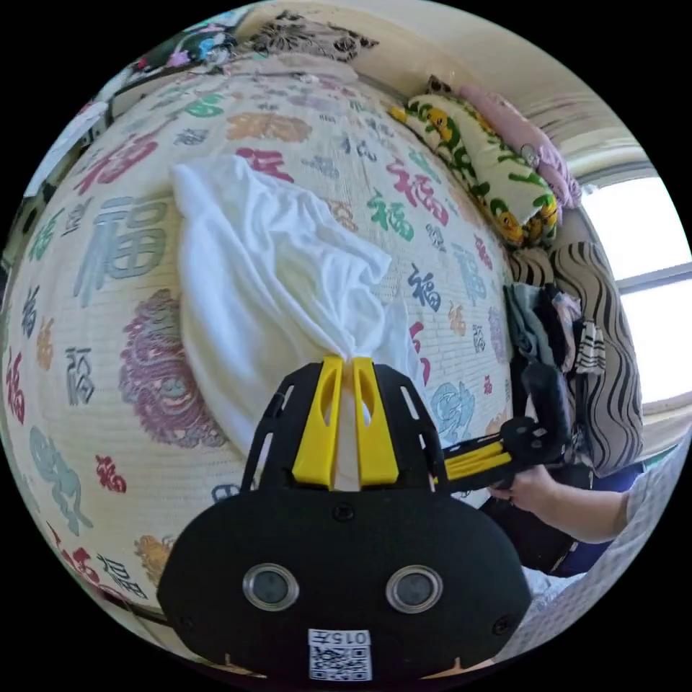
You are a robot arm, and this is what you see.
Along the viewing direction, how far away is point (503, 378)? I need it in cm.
The camera is 52.4cm from point (503, 378).
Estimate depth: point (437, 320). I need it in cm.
Depth: 36.8cm.
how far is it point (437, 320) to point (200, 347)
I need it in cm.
About 38.2cm apart.
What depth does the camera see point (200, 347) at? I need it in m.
I'd estimate 0.176m.
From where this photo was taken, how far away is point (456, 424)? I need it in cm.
Its depth is about 37.0cm.
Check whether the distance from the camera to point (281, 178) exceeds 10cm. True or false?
true
